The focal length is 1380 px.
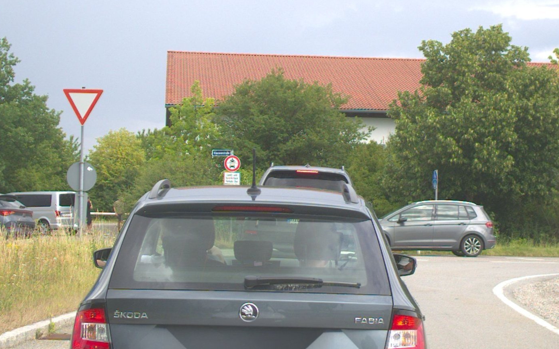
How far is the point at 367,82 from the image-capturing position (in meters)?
72.7

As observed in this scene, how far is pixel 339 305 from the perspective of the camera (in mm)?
5509

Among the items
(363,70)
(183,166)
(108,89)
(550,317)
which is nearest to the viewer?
(550,317)

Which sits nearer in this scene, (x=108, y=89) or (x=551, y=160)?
(x=108, y=89)

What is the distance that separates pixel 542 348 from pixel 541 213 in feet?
142

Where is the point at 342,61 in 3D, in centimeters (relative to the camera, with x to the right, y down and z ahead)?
(356, -637, 7837)

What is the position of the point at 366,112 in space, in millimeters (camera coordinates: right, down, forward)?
(4262, -3010, 67418)

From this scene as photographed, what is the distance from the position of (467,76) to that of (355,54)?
2929 cm

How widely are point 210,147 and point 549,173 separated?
1687cm

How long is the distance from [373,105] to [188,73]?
11354 mm

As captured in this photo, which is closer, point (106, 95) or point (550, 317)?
point (550, 317)

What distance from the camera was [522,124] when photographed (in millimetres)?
49057

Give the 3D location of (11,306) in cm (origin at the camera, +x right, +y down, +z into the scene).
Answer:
(-257, 126, 1320)

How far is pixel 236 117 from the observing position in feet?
191

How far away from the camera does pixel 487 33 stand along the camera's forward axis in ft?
170

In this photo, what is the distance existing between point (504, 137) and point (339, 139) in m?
9.04

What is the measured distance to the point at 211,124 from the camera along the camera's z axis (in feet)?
203

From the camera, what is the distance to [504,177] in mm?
50437

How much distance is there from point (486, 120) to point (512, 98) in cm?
121

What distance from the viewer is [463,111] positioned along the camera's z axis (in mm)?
49256

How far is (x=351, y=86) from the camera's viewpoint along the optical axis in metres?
71.2

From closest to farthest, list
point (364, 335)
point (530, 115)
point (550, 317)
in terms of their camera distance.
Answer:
point (364, 335) < point (550, 317) < point (530, 115)
